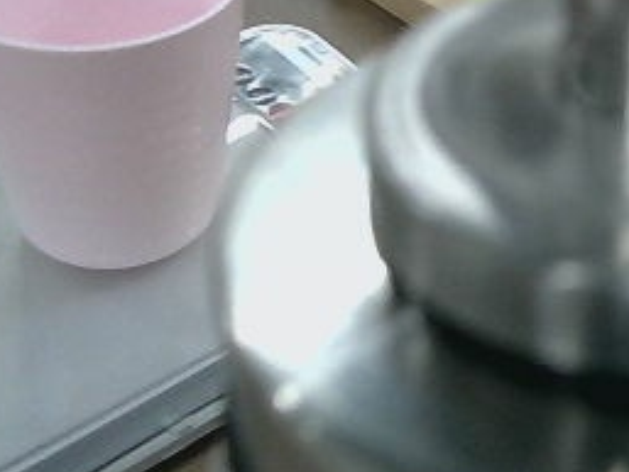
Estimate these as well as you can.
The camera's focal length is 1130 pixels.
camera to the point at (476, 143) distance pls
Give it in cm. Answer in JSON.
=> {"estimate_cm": 11.4}
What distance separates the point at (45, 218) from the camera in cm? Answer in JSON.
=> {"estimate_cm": 31.3}
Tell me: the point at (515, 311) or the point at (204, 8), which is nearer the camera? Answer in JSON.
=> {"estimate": "point at (515, 311)"}
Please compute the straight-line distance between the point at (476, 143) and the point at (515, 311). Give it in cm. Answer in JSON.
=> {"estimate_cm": 2.0}
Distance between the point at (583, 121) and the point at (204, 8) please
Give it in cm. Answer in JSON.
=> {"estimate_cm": 21.8}
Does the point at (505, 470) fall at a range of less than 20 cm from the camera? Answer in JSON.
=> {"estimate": true}
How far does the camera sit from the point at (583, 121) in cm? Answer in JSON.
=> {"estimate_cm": 11.5}
